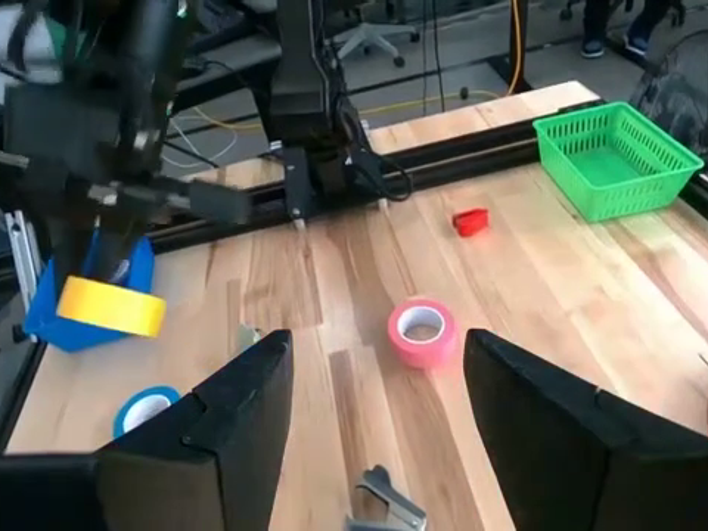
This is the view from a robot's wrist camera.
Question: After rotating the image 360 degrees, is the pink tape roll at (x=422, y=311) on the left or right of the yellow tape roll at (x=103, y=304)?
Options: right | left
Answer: right

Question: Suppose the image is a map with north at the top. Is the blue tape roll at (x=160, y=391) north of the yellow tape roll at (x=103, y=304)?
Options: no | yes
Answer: no

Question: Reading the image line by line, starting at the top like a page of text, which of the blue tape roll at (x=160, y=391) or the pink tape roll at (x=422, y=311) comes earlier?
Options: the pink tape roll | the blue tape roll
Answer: the pink tape roll

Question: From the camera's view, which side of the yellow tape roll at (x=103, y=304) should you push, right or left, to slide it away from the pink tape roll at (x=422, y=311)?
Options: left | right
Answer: right

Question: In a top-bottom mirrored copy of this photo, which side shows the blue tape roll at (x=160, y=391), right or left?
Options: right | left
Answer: left

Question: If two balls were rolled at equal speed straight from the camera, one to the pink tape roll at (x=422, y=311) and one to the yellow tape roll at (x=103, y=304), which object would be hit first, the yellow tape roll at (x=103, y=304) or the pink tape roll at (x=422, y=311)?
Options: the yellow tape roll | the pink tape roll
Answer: the yellow tape roll

